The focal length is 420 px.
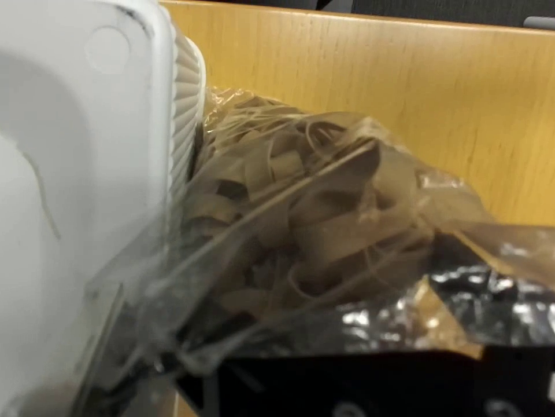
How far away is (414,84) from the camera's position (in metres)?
0.313

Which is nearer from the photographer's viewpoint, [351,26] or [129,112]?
[129,112]

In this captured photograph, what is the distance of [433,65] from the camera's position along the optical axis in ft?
1.024

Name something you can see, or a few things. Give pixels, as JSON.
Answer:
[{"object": "rubber bands", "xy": [336, 231]}]

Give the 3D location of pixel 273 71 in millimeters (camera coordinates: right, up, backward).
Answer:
(-3, 96, -298)

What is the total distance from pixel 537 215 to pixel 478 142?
77 millimetres

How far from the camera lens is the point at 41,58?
129 mm

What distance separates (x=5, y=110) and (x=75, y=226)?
4.3cm

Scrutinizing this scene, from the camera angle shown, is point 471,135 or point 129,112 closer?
point 129,112

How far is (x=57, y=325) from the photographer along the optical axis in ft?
0.493

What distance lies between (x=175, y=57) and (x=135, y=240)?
0.212 ft

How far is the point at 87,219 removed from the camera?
0.143m

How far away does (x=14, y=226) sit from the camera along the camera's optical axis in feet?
0.463

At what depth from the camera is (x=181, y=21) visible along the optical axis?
28.3cm

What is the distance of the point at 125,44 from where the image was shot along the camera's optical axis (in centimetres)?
13.1

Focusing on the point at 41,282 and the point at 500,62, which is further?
the point at 500,62

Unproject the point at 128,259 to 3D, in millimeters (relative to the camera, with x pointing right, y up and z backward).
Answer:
(-53, -18, -147)
